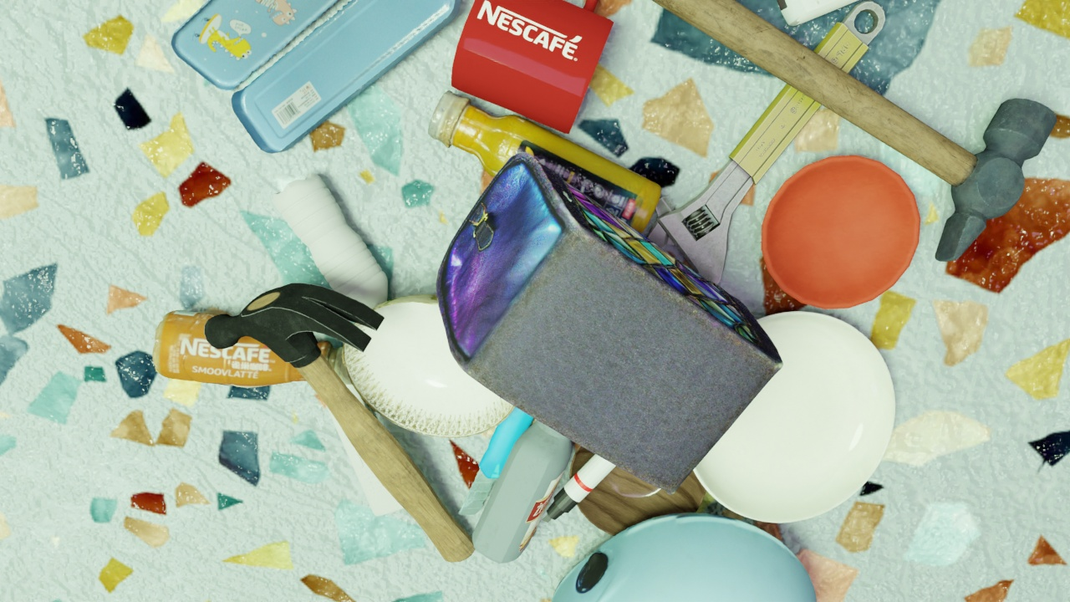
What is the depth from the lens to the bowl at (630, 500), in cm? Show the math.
Opposite edges: (569, 473), (701, 504)
Physical size across the line of sight ~ 12.0 cm
Apparent size = sqrt((701 - 569)**2 + (504 - 473)**2) = 136 px
Focal length ~ 770 px
Depth = focal length * physical size / apparent size = 770 * 12.0 / 136 = 67.9 cm
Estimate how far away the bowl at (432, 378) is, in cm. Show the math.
Opposite edges: (380, 305), (474, 435)
Physical size across the line of sight ~ 13.3 cm
Apparent size = sqrt((474 - 380)**2 + (435 - 305)**2) = 160 px
Depth = focal length * physical size / apparent size = 770 * 13.3 / 160 = 64.0 cm
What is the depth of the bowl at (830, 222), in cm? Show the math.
Opposite edges: (761, 231), (920, 231)
Physical size across the line of sight ~ 12.8 cm
Apparent size = 920 - 761 = 159 px
Depth = focal length * physical size / apparent size = 770 * 12.8 / 159 = 62.0 cm
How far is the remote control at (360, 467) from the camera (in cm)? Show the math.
Opposite edges: (346, 383), (394, 512)
Physical size across the line of sight ~ 12.6 cm
Apparent size = sqrt((394 - 346)**2 + (512 - 383)**2) = 138 px
Depth = focal length * physical size / apparent size = 770 * 12.6 / 138 = 70.3 cm
